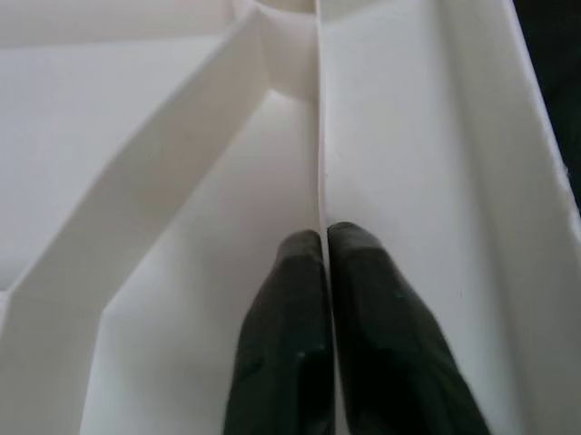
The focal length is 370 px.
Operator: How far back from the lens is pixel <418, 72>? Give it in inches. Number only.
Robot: 5.3
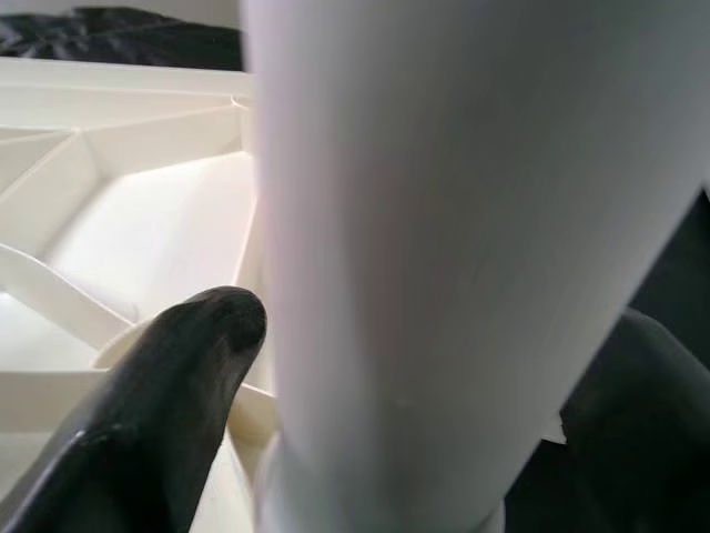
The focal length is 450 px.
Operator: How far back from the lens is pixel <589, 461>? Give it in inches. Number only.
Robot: 2.7
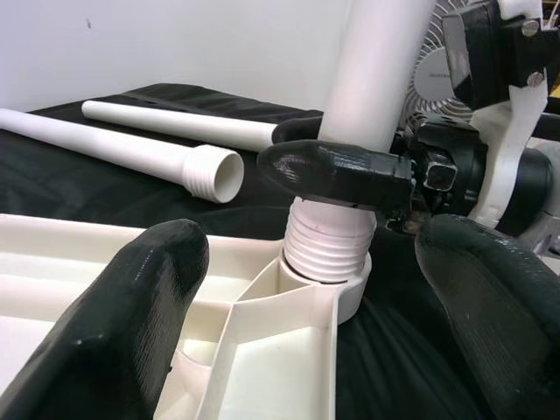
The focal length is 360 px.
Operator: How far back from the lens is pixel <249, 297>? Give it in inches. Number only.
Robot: 7.5
